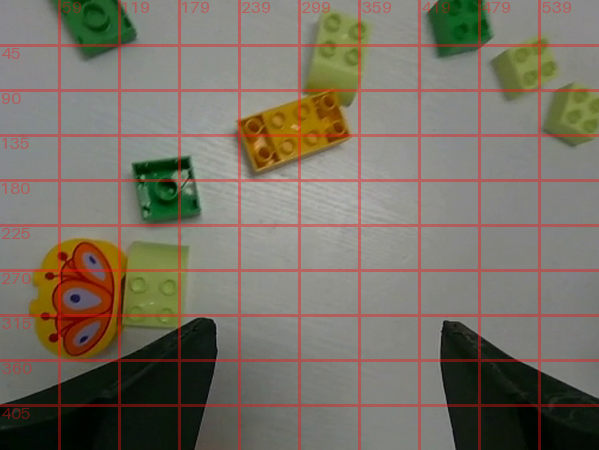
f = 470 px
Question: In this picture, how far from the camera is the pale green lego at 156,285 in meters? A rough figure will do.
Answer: Roughly 0.26 m from the viewpoint.

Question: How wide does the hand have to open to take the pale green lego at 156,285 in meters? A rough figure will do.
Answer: That'd be about 0.03 m.

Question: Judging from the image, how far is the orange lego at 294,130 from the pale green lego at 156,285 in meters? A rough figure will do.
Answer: Roughly 0.12 m.

